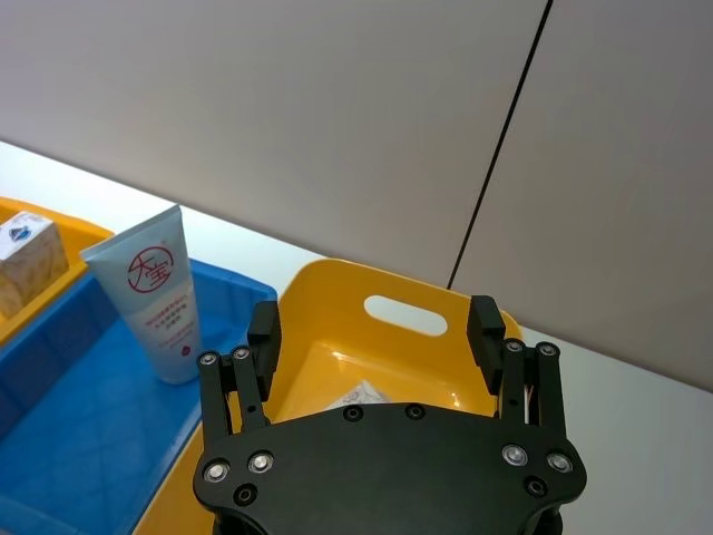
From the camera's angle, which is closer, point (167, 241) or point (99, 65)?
point (167, 241)

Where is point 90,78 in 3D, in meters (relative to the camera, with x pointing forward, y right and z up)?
(0.498, -0.308, 0.214)

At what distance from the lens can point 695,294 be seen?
1.201ft

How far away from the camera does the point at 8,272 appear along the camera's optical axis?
37.1 centimetres

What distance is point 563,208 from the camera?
367mm

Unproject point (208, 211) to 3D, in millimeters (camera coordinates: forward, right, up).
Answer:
(585, -201, 71)

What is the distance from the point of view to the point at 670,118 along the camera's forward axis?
295 mm

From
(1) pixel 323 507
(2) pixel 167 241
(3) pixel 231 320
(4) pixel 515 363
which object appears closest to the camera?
(1) pixel 323 507

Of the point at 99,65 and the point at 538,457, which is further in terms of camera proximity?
the point at 99,65

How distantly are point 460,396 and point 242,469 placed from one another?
0.341 m

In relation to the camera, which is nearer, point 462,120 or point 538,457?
point 538,457

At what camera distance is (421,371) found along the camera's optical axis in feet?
1.419

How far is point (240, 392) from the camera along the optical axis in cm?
14.0

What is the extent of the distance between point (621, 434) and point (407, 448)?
0.388 metres

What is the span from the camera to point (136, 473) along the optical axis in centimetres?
35.0

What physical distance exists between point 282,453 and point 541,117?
0.308m

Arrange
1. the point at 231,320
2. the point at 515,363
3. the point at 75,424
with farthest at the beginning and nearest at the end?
the point at 231,320 > the point at 75,424 > the point at 515,363

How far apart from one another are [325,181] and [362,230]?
68 mm

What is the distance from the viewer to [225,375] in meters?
0.148

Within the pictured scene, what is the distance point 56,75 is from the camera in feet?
1.694

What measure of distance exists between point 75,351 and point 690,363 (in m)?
0.589

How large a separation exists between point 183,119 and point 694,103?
1.524ft

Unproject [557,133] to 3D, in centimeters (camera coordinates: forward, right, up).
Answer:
(33.0, 15.1, 10.0)
